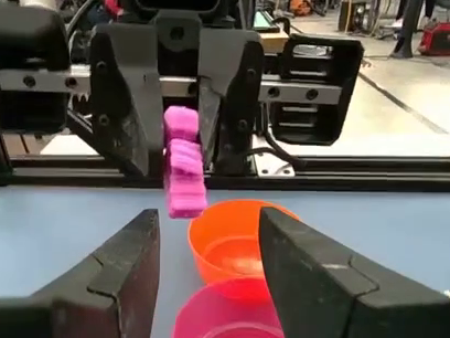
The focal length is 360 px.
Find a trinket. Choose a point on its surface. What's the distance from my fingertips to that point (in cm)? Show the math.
Where the fingertips would meet: pixel (208, 231), depth ≈ 10.9 cm
Trinket: pixel (184, 172), depth ≈ 10.9 cm
Forward = object depth - fingertip depth = 10.9 - 10.9 = 0.0 cm
Right of the fingertips ≈ -0.7 cm
Down from the fingertips ≈ -1.8 cm
Straight-line distance = sqrt(forward^2 + right^2 + down^2) = sqrt(0.0^2 + (-0.7)^2 + (-1.8)^2) = 1.9 cm
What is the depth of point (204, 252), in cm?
39.1
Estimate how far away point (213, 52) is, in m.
0.156
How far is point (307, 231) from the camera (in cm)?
8.7
